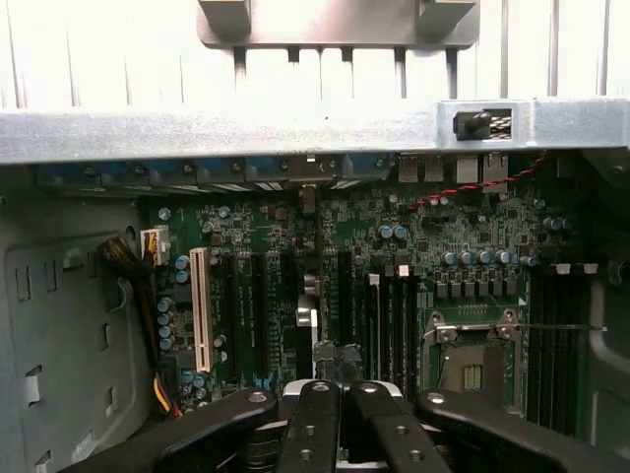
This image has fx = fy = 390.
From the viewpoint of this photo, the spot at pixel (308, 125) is 12 cm away.
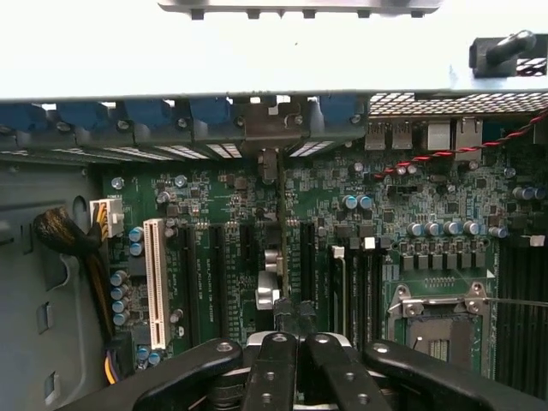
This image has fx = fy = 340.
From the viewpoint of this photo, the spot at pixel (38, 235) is 16 cm away.
